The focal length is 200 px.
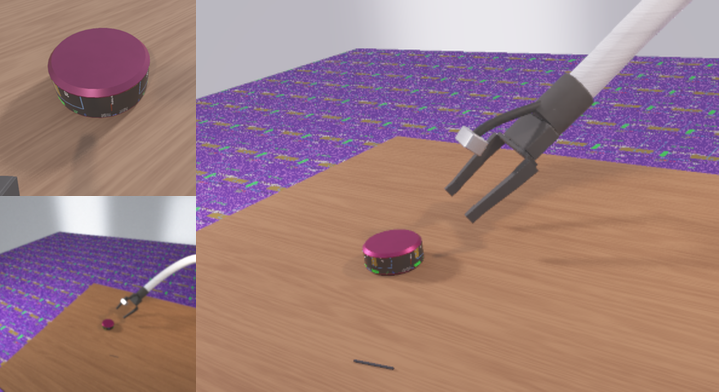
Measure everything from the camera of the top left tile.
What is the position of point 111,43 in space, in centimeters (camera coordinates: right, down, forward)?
(1.2, -4.7, 17.0)

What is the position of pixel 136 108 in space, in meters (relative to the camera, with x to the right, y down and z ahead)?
(0.033, 0.009, 0.168)

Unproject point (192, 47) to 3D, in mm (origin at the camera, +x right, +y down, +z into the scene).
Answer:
(106, -56, 210)

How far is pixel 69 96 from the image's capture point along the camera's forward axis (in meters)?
0.150

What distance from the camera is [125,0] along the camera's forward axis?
0.949 ft

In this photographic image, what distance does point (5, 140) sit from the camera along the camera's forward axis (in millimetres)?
164

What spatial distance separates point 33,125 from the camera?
0.170 meters

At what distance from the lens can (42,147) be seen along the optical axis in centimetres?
15.6

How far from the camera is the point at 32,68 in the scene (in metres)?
0.212

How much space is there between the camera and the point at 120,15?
26.4 cm

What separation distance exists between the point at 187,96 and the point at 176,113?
0.074 ft

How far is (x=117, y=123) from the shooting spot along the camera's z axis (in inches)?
6.34

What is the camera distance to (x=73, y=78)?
0.488 feet
